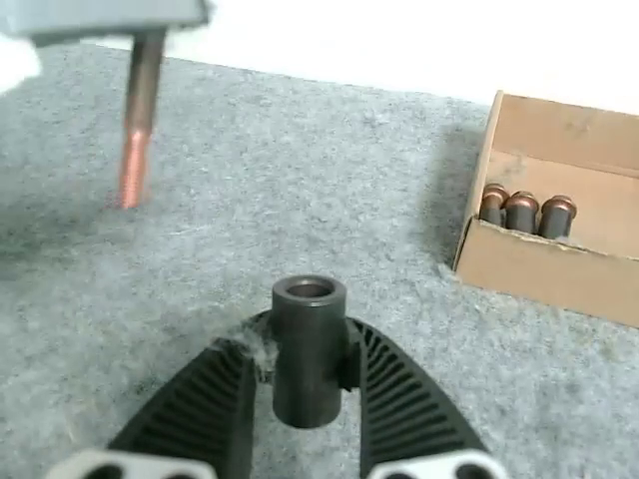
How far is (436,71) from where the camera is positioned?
439mm

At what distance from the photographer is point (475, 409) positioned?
0.690ft

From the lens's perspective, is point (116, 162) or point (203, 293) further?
point (116, 162)

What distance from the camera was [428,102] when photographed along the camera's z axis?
0.456m

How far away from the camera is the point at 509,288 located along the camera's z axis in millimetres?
262

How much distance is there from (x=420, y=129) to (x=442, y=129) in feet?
0.067

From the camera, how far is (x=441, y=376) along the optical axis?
22.2 centimetres

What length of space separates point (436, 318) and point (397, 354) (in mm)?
146

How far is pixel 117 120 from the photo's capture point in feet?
1.285

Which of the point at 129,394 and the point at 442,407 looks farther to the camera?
the point at 129,394

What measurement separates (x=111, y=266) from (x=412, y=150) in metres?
0.250

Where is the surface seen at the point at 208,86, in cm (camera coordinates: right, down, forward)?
(-12.6, -15.6, 45.9)

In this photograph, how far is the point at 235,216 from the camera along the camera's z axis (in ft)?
0.996

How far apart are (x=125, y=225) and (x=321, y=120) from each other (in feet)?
0.671

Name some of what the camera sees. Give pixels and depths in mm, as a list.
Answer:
- bolt (135,124): 157 mm
- dark sleeve (308,344): 109 mm

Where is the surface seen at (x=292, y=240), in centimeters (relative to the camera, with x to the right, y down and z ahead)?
(-2.6, 0.1, 28.8)

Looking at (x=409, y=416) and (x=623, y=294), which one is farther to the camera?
(x=623, y=294)

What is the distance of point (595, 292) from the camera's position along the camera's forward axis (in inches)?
9.64
